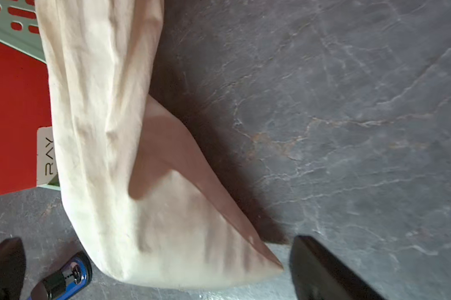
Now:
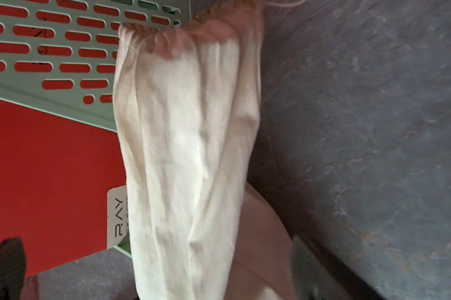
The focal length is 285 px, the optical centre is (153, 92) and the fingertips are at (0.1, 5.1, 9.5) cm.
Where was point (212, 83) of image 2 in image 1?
out of view
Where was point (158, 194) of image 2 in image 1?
[76, 82]
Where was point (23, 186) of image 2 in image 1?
out of view
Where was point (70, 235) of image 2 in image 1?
out of view
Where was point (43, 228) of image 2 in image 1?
out of view
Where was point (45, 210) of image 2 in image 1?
out of view
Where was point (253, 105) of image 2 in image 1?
[157, 10]
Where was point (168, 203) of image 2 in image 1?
[85, 93]
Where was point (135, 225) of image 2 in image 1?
[58, 127]
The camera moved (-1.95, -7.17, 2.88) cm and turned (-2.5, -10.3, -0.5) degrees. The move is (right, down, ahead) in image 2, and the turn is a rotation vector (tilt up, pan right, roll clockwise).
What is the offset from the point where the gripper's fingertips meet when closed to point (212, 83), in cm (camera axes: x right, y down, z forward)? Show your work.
Same point in image 1: out of view, so can't triangulate
Estimated depth ≈ 14.2 cm
Right of the camera = (x - centre x) * depth / focal length = (212 - 153) * 14.2 / 285 = 2.9 cm
Down from the camera = (y - centre y) * depth / focal length = (83 - 92) * 14.2 / 285 = -0.4 cm
From the fingertips = (right, down, depth) - fingertips = (2.9, -0.4, 14.2) - (0.1, 5.1, 9.5) = (2.8, -5.5, 4.7) cm
Between the fingers? no
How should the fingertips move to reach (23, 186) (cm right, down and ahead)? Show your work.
Same point in image 1: out of view, so can't triangulate
Estimated depth ≈ 24.6 cm
Right of the camera ≈ -11.2 cm
Down from the camera ≈ 7.5 cm
From the fingertips = (right, down, depth) - fingertips = (-11.2, 7.5, 24.6) - (0.1, 5.1, 9.5) = (-11.3, 2.4, 15.1) cm
Between the fingers? no
